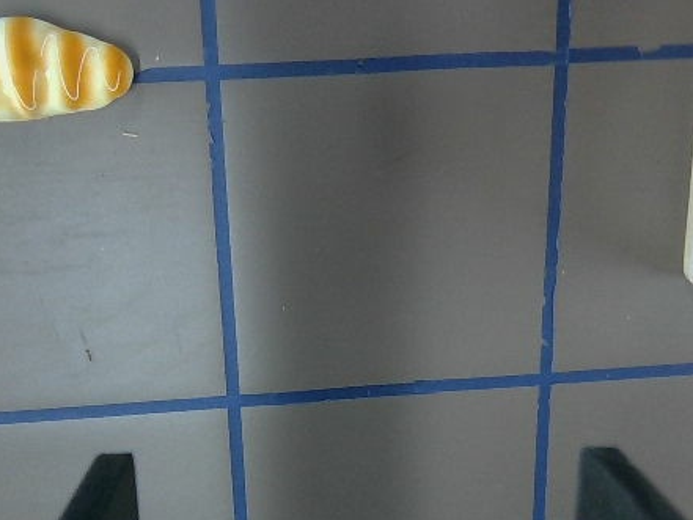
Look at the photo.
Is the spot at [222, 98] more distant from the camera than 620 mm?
no

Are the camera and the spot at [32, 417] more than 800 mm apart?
no

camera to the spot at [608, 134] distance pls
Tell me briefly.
Somewhere near 531 mm.

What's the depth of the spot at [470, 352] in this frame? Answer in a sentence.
I'd say 557 mm.

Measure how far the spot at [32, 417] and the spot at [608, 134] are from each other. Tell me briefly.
Roughly 463 mm in a straight line.

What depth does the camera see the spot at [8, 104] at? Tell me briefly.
Approximately 447 mm.

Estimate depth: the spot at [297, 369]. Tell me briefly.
Somewhere near 543 mm.

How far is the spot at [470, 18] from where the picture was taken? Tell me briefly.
Looks like 501 mm.

